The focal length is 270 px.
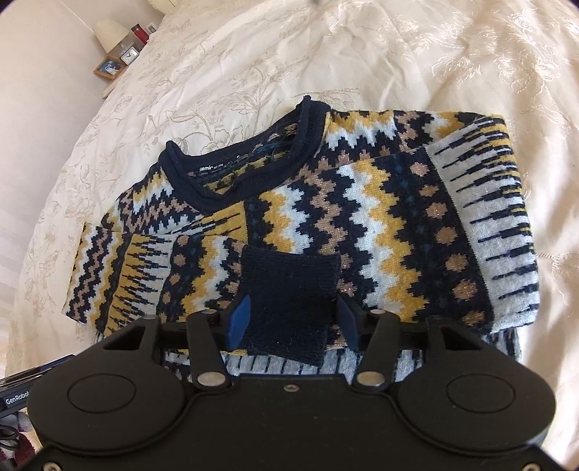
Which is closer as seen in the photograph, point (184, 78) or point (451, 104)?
point (451, 104)

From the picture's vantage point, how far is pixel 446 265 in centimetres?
13.4

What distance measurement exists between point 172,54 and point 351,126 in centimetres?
69.1

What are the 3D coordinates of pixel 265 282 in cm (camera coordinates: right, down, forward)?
(-1.8, 2.8, 17.0)

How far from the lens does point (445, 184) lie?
15.3 centimetres

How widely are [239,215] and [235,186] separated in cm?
3.2

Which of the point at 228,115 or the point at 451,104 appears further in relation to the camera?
the point at 228,115

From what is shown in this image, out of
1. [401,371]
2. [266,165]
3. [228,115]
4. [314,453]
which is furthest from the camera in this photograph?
[228,115]

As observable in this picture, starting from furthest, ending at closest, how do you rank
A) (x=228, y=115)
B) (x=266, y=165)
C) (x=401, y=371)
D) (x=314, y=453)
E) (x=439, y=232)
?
(x=228, y=115), (x=266, y=165), (x=439, y=232), (x=401, y=371), (x=314, y=453)

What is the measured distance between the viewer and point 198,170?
27.1cm

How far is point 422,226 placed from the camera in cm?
15.2

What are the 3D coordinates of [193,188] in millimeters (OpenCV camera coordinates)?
(-103, -51, 262)

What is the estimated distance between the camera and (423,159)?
16.8cm

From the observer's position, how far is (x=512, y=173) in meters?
0.12

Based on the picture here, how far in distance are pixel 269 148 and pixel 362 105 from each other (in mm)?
93

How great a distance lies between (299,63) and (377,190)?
0.668 ft

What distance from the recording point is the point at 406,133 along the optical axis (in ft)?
0.60

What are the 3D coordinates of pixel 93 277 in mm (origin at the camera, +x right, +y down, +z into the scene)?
(-238, 47, 254)

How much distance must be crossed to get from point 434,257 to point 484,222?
0.04 metres

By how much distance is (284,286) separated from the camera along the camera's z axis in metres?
0.17

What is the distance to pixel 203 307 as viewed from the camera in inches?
7.40

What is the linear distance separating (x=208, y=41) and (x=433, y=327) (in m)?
0.62

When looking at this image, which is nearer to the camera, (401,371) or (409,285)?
(401,371)
